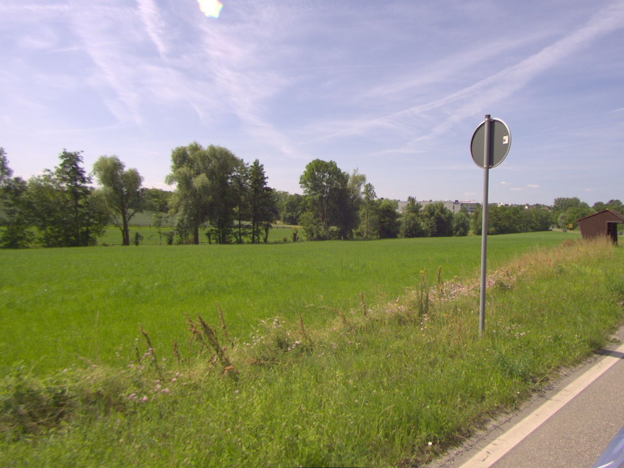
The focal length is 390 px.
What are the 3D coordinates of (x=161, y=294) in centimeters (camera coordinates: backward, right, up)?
(-1165, -442, -171)

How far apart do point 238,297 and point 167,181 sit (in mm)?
67381

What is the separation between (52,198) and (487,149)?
7448 centimetres

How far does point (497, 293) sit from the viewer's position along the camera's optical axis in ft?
24.7

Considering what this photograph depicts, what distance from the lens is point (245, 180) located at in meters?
80.1

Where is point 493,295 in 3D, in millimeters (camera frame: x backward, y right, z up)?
(-7357, 3509, -1139)

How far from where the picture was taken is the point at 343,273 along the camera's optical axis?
1680 centimetres

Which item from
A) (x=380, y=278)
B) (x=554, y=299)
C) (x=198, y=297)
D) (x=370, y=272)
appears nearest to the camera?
(x=554, y=299)

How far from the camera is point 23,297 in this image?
10.8 meters

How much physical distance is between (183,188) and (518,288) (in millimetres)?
74540

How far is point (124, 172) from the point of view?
68.0m

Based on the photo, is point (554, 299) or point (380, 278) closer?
point (554, 299)

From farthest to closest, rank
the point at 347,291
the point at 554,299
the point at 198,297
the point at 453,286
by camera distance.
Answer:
the point at 347,291 → the point at 198,297 → the point at 453,286 → the point at 554,299

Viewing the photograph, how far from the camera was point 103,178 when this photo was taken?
66.6 meters

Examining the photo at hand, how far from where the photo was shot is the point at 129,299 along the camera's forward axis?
10.3 metres

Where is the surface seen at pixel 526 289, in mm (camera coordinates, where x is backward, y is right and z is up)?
(-7774, 4402, -1100)

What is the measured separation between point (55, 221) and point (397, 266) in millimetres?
60602

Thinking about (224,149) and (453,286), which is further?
(224,149)

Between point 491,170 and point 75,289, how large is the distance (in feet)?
42.0

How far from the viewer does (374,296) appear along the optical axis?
11.2 m

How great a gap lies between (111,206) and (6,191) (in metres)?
15.1

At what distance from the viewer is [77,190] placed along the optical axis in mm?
63198

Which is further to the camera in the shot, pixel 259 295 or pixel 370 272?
pixel 370 272
